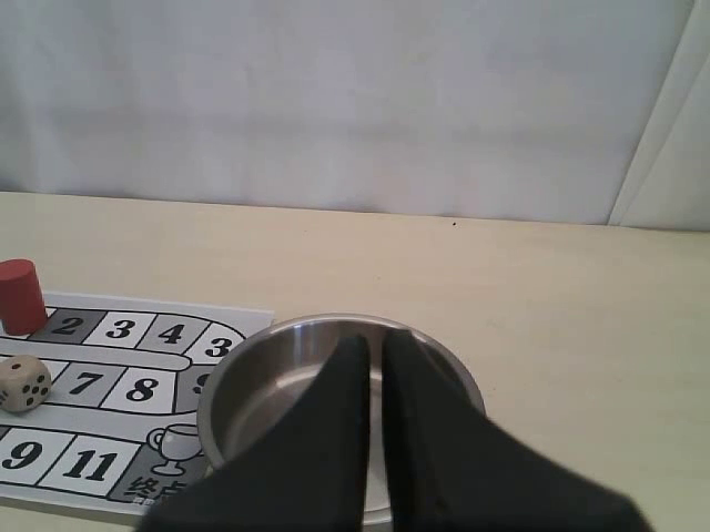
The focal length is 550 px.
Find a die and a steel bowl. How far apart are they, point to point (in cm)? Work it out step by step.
Die: at (26, 379), depth: about 37.4 cm
Steel bowl: at (260, 379), depth: about 40.1 cm
Difference across the image: about 15.4 cm
Depth difference = 40.1 - 37.4 = 2.7 cm
Total distance = sqrt(difference across the image^2 + depth difference^2) = sqrt(15.4^2 + 2.7^2) = 15.6 cm
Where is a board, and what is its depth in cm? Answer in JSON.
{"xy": [109, 443], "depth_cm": 36.1}
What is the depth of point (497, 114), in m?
0.620
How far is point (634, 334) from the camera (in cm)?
49.8
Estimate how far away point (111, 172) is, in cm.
69.8
